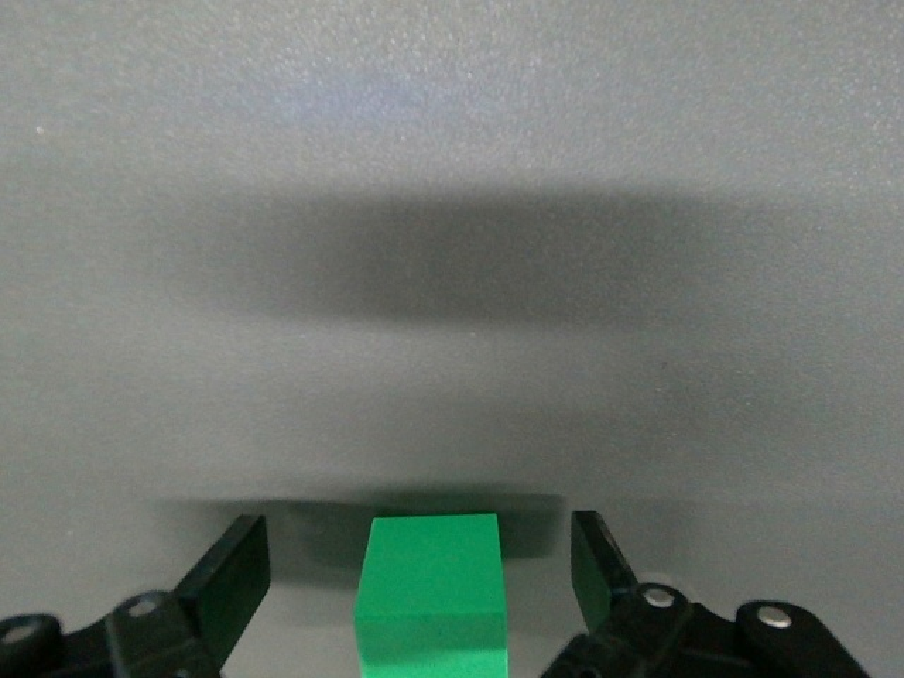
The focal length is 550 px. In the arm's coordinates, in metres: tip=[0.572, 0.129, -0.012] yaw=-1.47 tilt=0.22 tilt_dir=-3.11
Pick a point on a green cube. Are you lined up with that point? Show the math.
Green cube: pixel (431, 620)
Spot straight below the gripper: (422, 552)
Offset right in the image ≈ 0.005 m
Offset up in the image ≈ 0.013 m (as if seen from straight overhead; perspective puts the point's pixel below the landing spot)
Image right, in the arm's axes = (cos(yaw), sin(yaw)) = (cos(-1.47), sin(-1.47)) = (0.101, -0.995)
Image up, in the arm's axes = (-sin(yaw), cos(yaw)) = (0.995, 0.101)
Move = offset right * image right + offset up * image up = 0.005 * (0.101, -0.995) + 0.013 * (0.995, 0.101) = (0.013, -0.004) m
Target = tip + move = (0.572, 0.129) + (0.013, -0.004) = (0.585, 0.125) m
Distance to move = sqrt(0.013^2 + (-0.004)^2) = 0.014 m
Lined up (within 0.02 m)? 0.014 < 0.02, so yes
